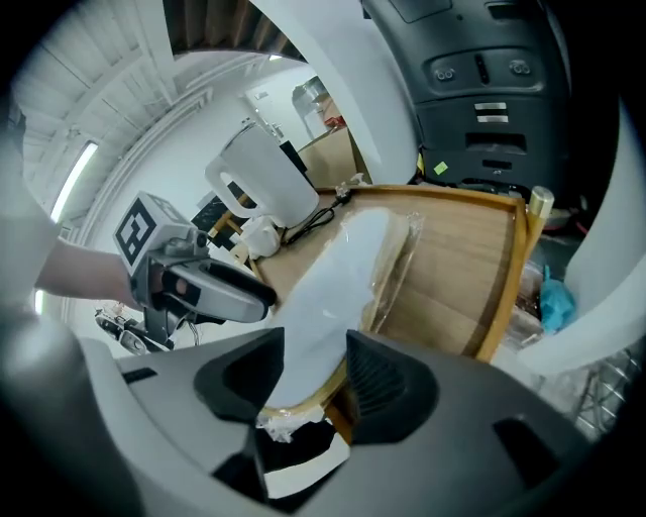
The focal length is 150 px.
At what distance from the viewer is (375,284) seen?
0.138 metres

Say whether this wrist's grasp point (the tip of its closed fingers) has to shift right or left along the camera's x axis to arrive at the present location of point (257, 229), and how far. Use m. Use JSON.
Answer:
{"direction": "left", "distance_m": 0.119}

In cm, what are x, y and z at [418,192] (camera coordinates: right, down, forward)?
(16.2, -10.4, 20.0)

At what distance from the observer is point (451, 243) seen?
5.29 inches

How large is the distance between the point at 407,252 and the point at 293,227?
313mm

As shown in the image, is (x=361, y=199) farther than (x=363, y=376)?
Yes

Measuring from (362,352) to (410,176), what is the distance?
3.021 feet

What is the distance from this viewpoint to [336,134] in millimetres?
582

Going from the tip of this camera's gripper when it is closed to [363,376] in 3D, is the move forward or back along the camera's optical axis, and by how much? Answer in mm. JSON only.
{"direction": "back", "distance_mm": 35}

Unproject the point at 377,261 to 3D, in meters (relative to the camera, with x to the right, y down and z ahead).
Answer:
(0.066, 0.002, 0.154)

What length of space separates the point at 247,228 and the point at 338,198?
232mm

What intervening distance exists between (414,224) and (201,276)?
0.828 feet

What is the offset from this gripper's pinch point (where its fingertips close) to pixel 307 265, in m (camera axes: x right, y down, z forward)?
(-0.006, -0.042, 0.164)

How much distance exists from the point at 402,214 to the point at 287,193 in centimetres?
26.7

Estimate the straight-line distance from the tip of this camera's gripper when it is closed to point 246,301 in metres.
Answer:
0.060

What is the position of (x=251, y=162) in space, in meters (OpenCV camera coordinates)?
(-0.138, -0.213, 0.289)

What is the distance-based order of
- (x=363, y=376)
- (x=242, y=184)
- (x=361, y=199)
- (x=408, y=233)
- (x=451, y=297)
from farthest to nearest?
(x=242, y=184), (x=361, y=199), (x=408, y=233), (x=451, y=297), (x=363, y=376)

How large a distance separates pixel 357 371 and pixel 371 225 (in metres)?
0.168

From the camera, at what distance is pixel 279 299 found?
0.835 feet

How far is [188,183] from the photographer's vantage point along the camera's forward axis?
2.064 m

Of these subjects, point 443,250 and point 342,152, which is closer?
point 443,250

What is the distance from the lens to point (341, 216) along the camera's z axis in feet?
0.987

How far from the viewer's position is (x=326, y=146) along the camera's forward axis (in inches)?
26.36

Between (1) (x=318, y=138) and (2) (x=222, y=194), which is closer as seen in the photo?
(2) (x=222, y=194)

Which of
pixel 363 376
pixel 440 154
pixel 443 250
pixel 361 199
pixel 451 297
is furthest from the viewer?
pixel 440 154

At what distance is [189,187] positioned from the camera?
2.100 metres

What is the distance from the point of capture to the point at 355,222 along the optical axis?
0.702ft
